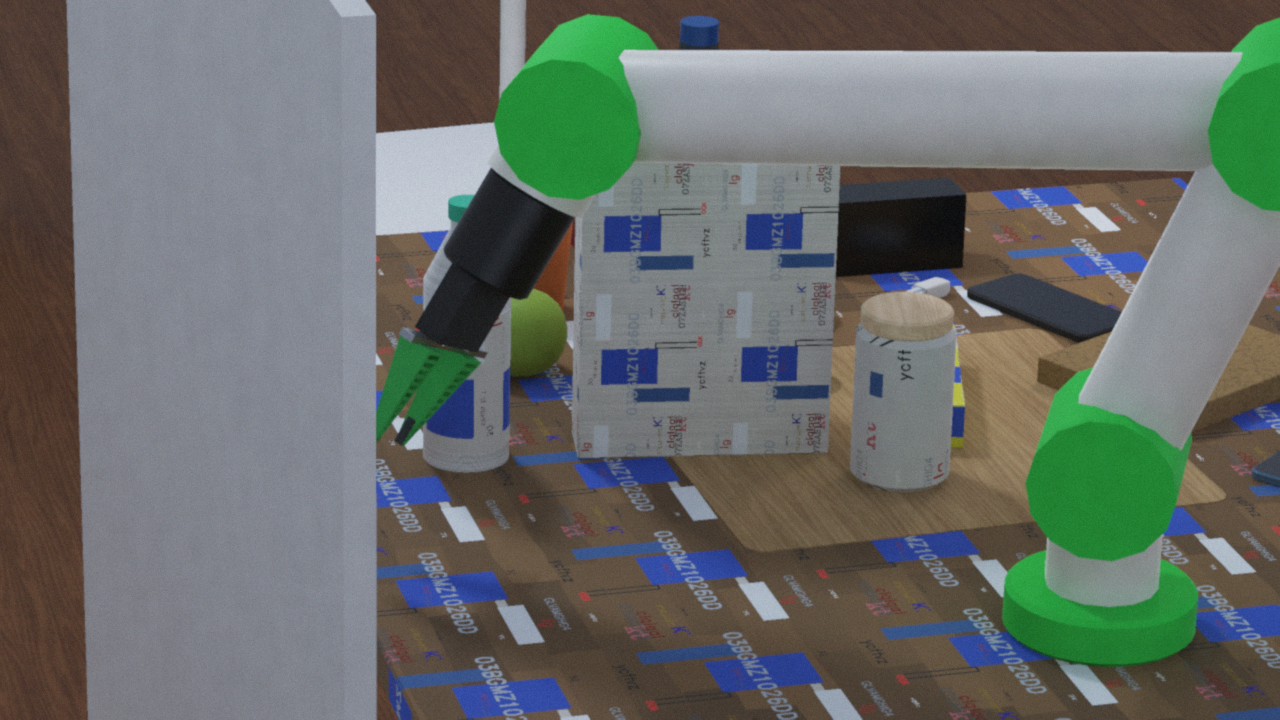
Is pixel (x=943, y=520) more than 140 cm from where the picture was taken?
yes
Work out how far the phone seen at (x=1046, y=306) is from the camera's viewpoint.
351 cm
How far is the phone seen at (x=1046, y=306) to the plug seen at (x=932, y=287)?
10 cm
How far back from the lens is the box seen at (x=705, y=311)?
316 cm
